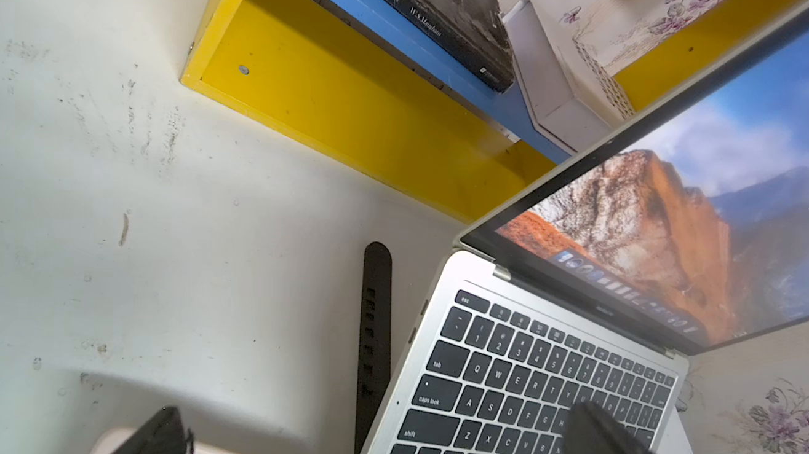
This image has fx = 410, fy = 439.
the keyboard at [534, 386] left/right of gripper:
right
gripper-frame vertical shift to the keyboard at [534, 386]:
down: 13 centimetres
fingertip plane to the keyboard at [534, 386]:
12 centimetres
